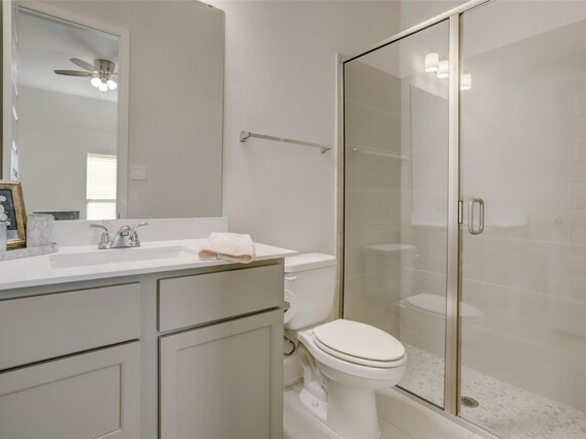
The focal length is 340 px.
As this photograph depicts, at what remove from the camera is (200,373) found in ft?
3.38

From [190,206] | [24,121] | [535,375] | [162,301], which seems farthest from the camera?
[535,375]

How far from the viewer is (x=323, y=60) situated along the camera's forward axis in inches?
80.7

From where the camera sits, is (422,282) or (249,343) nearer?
(249,343)

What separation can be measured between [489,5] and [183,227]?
1790 mm

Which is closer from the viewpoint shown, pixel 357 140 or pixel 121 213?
pixel 121 213

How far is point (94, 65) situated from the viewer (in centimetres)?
127

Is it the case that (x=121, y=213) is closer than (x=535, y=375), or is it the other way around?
(x=121, y=213)

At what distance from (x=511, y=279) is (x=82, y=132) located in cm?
217

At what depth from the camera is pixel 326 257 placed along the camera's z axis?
6.05 ft

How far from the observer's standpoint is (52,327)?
0.78 metres

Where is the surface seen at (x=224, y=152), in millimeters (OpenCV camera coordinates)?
(-327, -321, 1610)

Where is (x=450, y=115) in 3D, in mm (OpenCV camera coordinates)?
(786, -518, 1715)

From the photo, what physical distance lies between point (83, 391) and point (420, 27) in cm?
211

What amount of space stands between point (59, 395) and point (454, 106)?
6.23 ft

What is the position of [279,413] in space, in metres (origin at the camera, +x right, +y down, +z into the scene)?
(-0.05, 0.71, 1.23)

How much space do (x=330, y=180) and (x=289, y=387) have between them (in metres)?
1.23

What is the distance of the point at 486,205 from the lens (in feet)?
5.90

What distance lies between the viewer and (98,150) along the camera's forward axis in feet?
4.19

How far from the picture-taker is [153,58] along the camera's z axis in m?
1.40

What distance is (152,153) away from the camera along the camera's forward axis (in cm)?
140

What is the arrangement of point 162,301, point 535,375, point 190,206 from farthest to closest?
point 535,375
point 190,206
point 162,301

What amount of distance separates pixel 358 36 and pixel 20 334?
2.34 m
